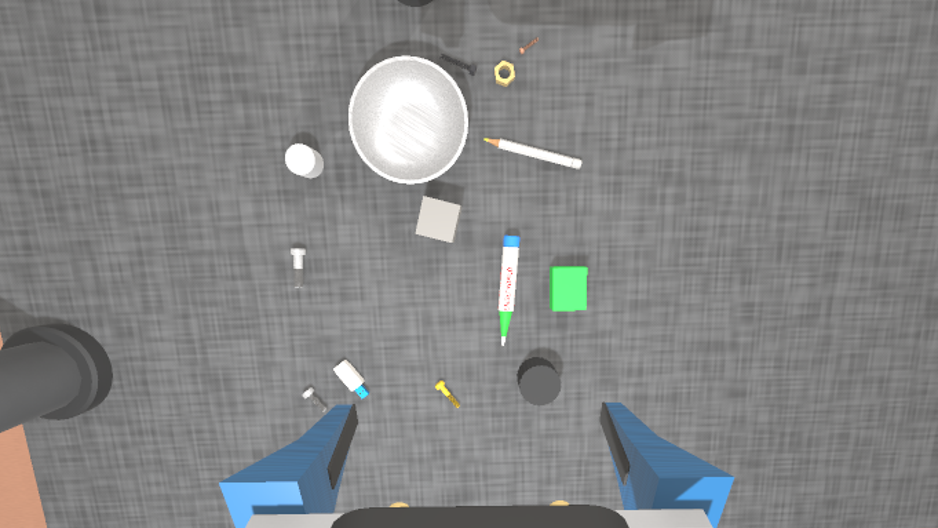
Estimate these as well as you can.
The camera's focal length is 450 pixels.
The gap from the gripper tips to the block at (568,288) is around 27.8cm.
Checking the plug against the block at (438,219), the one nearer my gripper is the block.
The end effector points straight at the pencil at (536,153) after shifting 5.1cm to the right and 4.1cm up.
